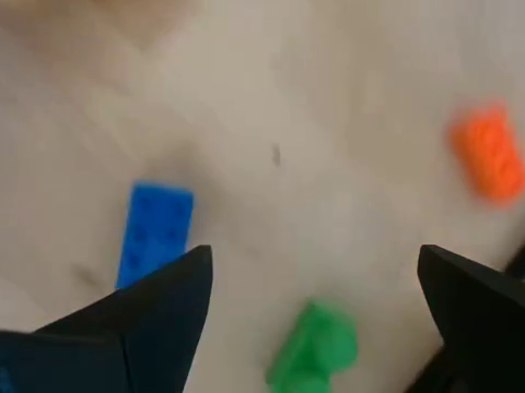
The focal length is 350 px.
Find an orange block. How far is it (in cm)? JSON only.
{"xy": [490, 153], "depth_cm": 23.6}
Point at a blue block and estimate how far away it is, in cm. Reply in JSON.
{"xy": [158, 236], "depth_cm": 18.9}
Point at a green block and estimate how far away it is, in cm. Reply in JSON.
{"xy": [312, 344], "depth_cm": 21.7}
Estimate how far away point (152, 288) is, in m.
0.07
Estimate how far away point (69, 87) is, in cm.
18.7
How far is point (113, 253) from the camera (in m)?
0.20
